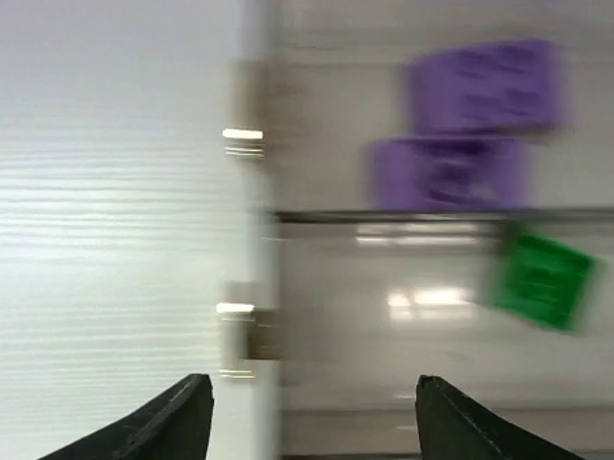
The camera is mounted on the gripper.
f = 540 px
**Question:** Suppose you stand behind the camera facing the same way. Which shoulder, right or left, is the green brick at (546, 278) closer to?
(1) right (2) left
**Answer:** 1

**Question:** Would a small leftward shift of the gripper, as seen by the wrist camera, take it away from or toward the green brick at (546, 278)?
(1) toward (2) away from
**Answer:** 2

**Question:** If you swept your eyes down from the top edge of the picture, which of the purple brick at (491, 85) or the green brick at (546, 278) would you come to first?
(1) the green brick (2) the purple brick
**Answer:** 2

**Question:** Reading the photo right to left like a line of Arabic text, do you come to the purple brick at (491, 85) after or before the photo's centre?
(1) after (2) before
**Answer:** 2

